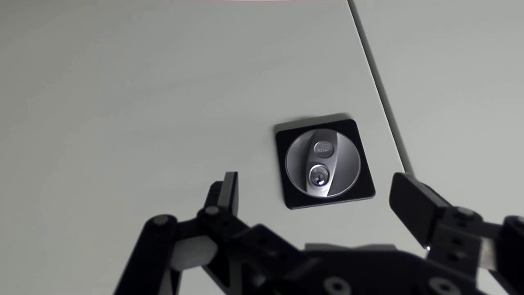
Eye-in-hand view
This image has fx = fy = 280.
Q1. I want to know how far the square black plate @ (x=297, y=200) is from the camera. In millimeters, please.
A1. About 278 mm.

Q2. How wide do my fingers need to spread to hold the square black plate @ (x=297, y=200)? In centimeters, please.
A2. 8.7 cm, roughly.

